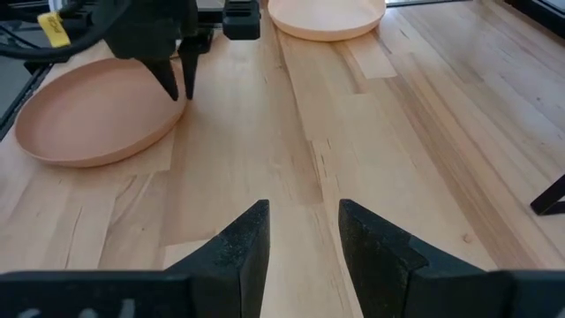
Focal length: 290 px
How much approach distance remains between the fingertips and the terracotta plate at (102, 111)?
The terracotta plate at (102, 111) lies ahead of the gripper tips, along the gripper axis, by 24 centimetres.
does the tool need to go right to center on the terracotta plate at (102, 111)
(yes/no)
No
